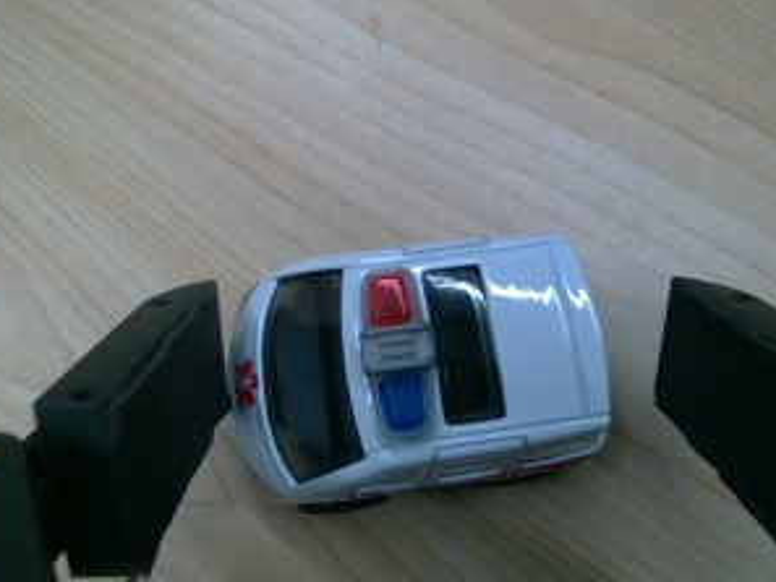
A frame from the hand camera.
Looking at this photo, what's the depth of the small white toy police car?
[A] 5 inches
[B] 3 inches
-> B
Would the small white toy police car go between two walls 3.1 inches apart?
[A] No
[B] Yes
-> B
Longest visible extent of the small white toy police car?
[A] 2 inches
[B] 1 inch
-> A
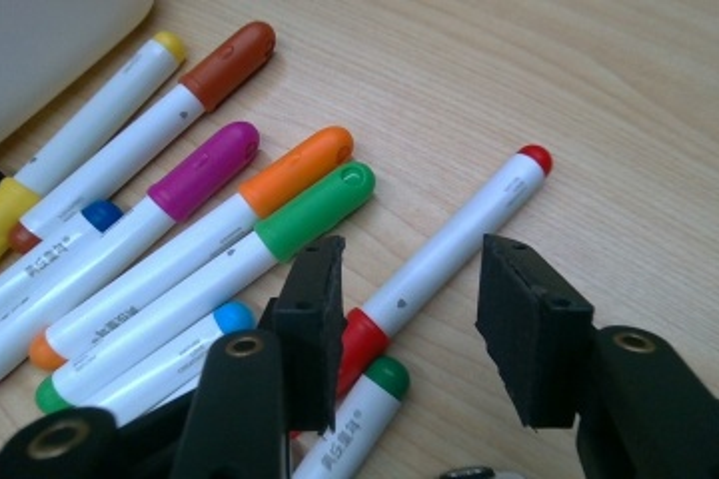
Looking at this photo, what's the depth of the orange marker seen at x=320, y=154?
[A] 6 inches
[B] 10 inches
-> A
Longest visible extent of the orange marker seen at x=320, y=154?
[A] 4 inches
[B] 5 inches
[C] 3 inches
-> B
